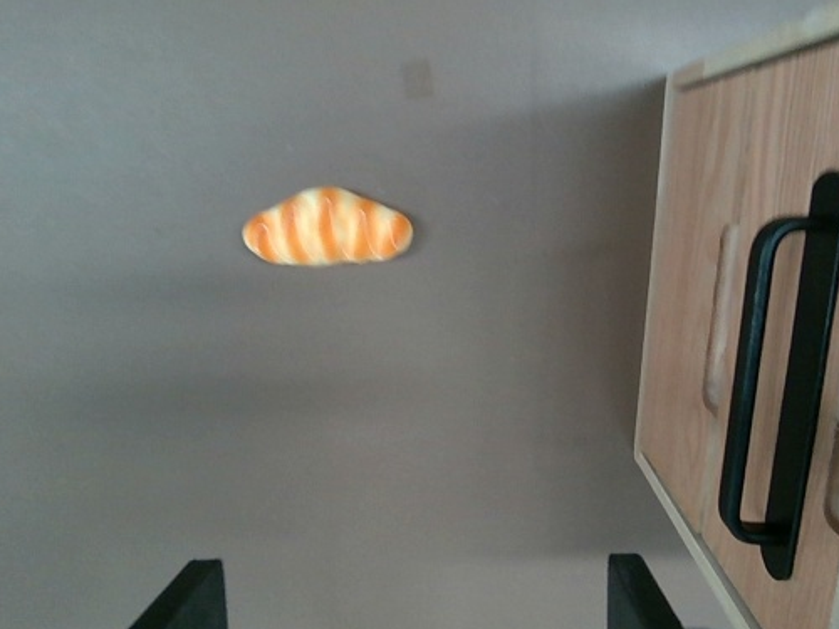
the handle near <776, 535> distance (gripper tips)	10 in
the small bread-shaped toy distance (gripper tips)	15 in
